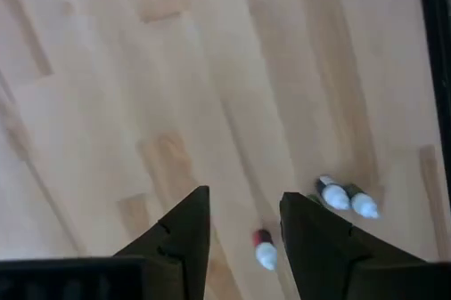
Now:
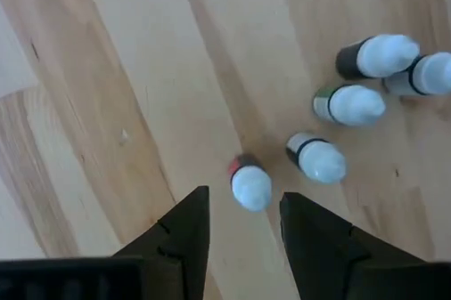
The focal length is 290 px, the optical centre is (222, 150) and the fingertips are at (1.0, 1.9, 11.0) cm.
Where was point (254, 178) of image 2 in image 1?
[269, 253]
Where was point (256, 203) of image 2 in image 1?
[269, 266]
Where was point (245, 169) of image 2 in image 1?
[264, 244]
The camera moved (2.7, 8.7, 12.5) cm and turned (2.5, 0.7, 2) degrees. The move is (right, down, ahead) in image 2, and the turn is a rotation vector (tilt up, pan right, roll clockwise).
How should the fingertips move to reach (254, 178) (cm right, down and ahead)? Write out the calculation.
Match in image 1: (269, 253)
Lens distortion: small
Corrected for the turn = (269, 253) rotated by (-2.5, -0.7, -2) degrees = (270, 266)
Disparity in y = 266 - 178 = 88 px
Pixels from centre = 266 - 150 = 116 px
Depth = (focal length · move down - pixels from centre · move ahead) / disparity = (290 · 8.7 - 116 · 12.5) / 88 = (2523 - 1450) / 88 = 1073 / 88 = 12.2 cm
Right of the camera = (x - centre x) · depth / focal length = (254 - 222) · 12.2 / 290 = 1.3 cm
Down from the camera = (y - centre y) · depth / focal length = (178 - 150) · 12.2 / 290 = 1.2 cm
Offset = (right, down, depth) - fingertips = (1.3, 1.2, 12.2) - (1.0, 1.9, 11.0) = (0.3, -0.7, 1.2) cm
Between the fingers? maybe
